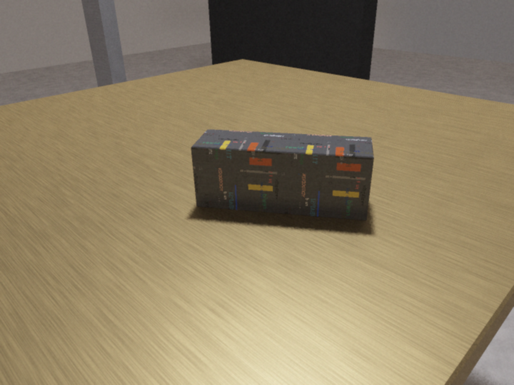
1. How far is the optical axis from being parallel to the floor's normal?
Approximately 63 deg
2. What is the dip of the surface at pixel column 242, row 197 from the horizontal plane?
Approximately 90 deg
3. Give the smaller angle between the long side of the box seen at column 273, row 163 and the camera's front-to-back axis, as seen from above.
Approximately 78 deg
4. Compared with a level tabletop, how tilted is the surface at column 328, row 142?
Approximately 0 deg
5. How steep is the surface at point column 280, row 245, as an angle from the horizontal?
Approximately 0 deg
